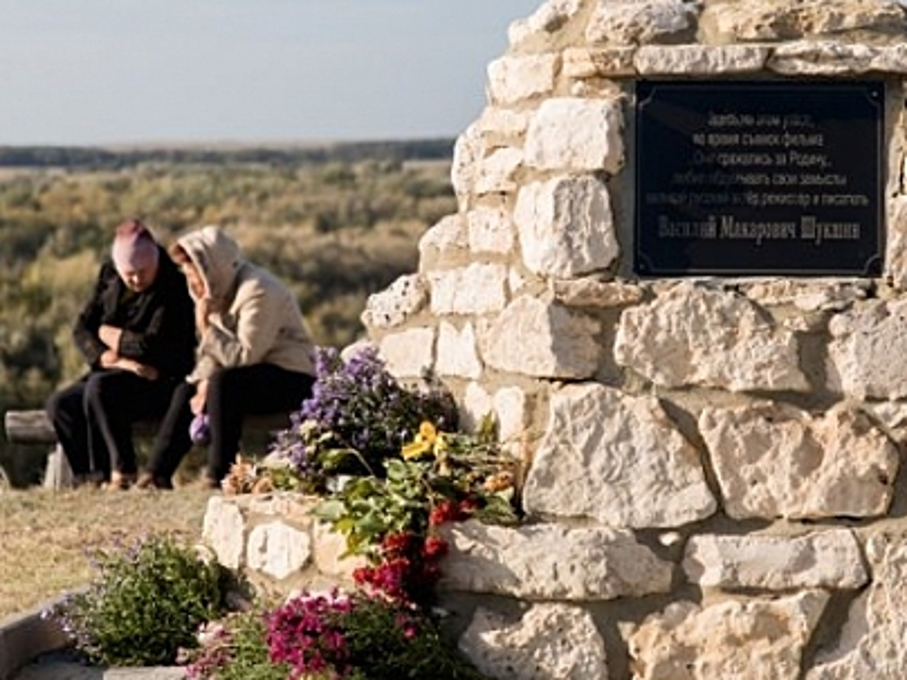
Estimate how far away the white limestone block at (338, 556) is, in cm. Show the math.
Edge pixels: (313, 524), (360, 565)
True size: about 19.9 cm
Apparent size = sqrt((360 - 313)^2 + (565 - 524)^2) = 62 px
Focal length: about 2590 px
Depth = focal length * true size / apparent size = 2590 * 19.9 / 62 = 831.3 cm
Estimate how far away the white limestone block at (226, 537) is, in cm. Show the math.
Edge pixels: (228, 496), (222, 565)
True size: about 23.0 cm
Apparent size = sqrt((228 - 222)^2 + (565 - 496)^2) = 69 px
Depth = focal length * true size / apparent size = 2590 * 23.0 / 69 = 863.3 cm
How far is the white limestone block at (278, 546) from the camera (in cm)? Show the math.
Edge pixels: (245, 550), (311, 550)
True size: about 21.3 cm
Apparent size = 311 - 245 = 66 px
Depth = focal length * true size / apparent size = 2590 * 21.3 / 66 = 835.9 cm
